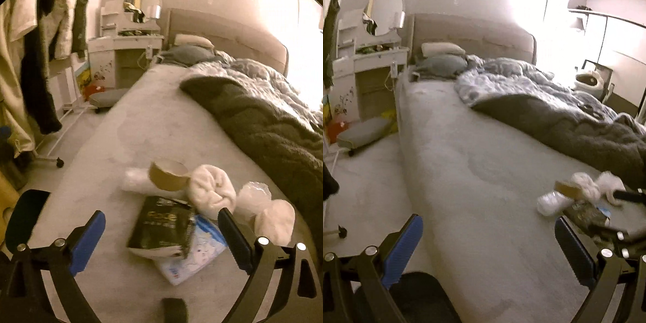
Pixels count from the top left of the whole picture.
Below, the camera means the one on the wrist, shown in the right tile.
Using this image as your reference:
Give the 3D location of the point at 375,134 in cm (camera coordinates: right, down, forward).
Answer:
(-80.8, -21.1, 104.3)

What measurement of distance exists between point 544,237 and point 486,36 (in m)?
1.862

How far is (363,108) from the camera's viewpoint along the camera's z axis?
123.2 cm

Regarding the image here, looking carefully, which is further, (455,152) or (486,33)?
(486,33)

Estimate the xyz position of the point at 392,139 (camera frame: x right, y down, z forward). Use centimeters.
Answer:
(-69.0, -17.0, 112.4)

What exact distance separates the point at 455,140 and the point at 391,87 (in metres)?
1.252

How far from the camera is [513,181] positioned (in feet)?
0.995

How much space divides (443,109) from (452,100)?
100mm

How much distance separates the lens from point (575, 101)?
3.322 ft

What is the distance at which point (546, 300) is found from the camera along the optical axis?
139 mm

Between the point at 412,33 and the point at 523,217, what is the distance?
165.0 cm

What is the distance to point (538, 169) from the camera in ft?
1.122

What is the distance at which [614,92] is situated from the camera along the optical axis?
148.9 cm

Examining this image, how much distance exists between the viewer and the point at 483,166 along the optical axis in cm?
33.0

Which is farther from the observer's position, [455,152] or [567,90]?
[567,90]

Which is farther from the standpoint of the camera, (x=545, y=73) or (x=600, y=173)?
(x=545, y=73)

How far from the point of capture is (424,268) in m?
0.484
